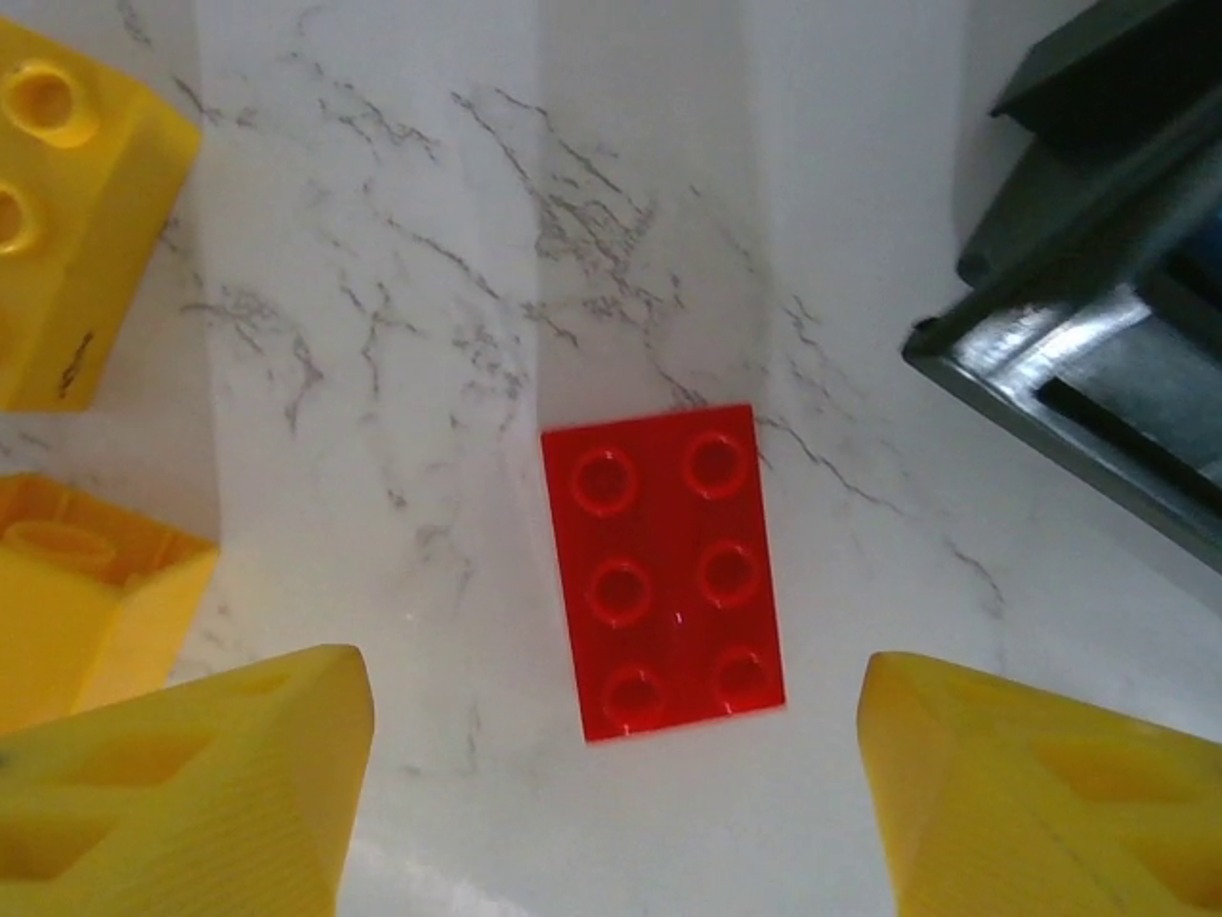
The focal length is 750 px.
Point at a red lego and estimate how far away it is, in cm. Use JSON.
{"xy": [655, 495], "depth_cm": 10.8}
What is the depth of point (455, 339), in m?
0.124
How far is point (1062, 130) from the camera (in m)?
0.120
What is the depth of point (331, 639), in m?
0.125
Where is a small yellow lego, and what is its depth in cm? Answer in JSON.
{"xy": [104, 583], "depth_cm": 9.2}
